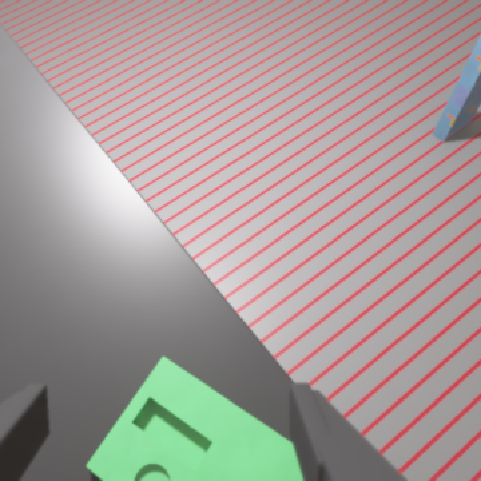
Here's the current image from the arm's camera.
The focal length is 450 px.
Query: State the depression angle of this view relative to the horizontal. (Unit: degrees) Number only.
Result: 60
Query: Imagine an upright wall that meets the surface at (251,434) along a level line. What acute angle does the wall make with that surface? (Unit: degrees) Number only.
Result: 90
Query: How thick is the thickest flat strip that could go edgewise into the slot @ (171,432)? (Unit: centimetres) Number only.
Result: 2.6
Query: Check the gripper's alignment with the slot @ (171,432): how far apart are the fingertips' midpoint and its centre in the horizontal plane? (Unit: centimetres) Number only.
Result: 5.2
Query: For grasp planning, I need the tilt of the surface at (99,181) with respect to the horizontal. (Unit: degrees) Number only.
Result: 0
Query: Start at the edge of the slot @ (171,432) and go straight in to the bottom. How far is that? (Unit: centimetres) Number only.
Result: 1.1
